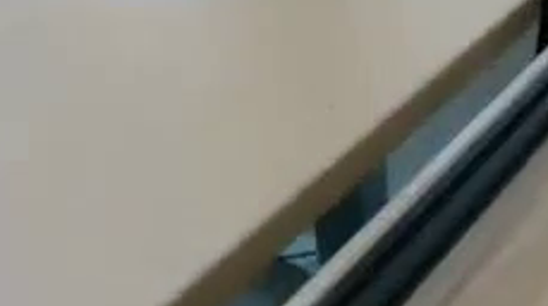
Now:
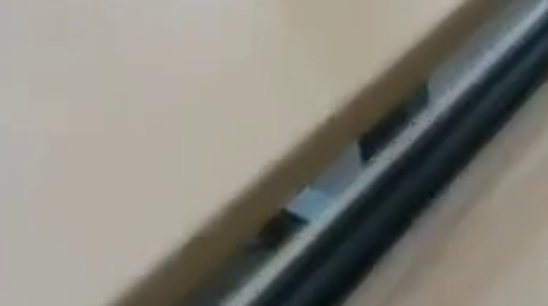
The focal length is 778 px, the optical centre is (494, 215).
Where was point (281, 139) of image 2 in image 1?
[266, 196]
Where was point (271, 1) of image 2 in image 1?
[252, 40]
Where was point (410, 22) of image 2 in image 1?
[397, 77]
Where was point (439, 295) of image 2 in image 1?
out of view
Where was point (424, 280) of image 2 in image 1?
out of view
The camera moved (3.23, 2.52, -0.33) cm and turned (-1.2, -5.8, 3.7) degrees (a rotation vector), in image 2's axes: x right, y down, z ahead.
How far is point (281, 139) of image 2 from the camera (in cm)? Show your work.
In image 1: (266, 196)
Lens distortion: small
Without the rotation = (266, 196) rotated by (1.2, 5.8, -3.7) degrees = (348, 192)
Shift in x = 348 - 281 = 67 px
Pixels from centre = 348 - 494 = -146 px
Depth = (focal length × move right - pixels from centre × move ahead) / shift = (778 × 3.23 - (-146) × (-0.33)) / 67 = (2512.94 - 48.18) / 67 = 2464.76 / 67 = 36.8 cm
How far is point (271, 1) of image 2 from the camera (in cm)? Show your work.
In image 1: (252, 40)
Lens distortion: small
Without the rotation = (252, 40) rotated by (1.2, 5.8, -3.7) degrees = (324, 41)
Shift in x = 324 - 271 = 53 px
Pixels from centre = 324 - 494 = -170 px
Depth = (focal length × move right - pixels from centre × move ahead) / shift = (778 × 3.23 - (-170) × (-0.33)) / 53 = (2512.94 - 56.1) / 53 = 2456.84 / 53 = 46.4 cm
